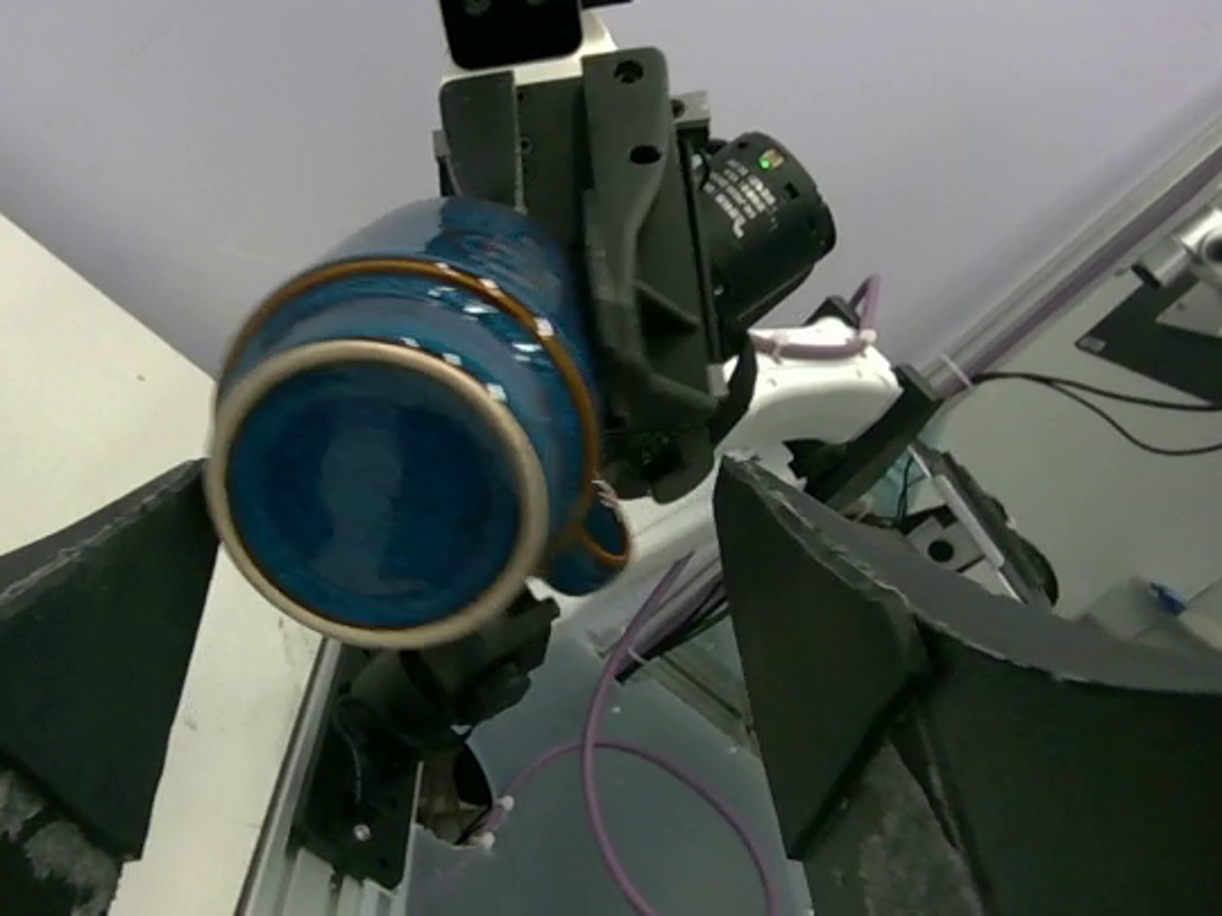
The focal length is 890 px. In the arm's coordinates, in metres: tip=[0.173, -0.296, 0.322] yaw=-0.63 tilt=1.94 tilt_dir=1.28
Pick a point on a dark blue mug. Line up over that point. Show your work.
Dark blue mug: pixel (409, 440)
Going straight down, the gripper lands at: (462, 524)
Gap right in the picture ≈ -0.019 m
Gap up in the picture ≈ -0.016 m (measured in the arm's xy plane; from this camera angle, the point appears above the landing spot)
Picture right, in the arm's axes = (cos(yaw), sin(yaw)) = (cos(-0.63), sin(-0.63)) = (0.808, -0.589)
Picture up, in the arm's axes = (-sin(yaw), cos(yaw)) = (0.589, 0.808)
Move = gap right × picture right + gap up × picture up = -0.019 × (0.808, -0.589) + (-0.016) × (0.589, 0.808) = (-0.025, -0.002) m
Target = tip + move = (0.173, -0.296) + (-0.025, -0.002) = (0.148, -0.298) m
Distance to move = √((-0.025)² + (-0.002)²) = 0.025 m
Lined up already (within 0.02 m)? 0.025 ≥ 0.02, so no
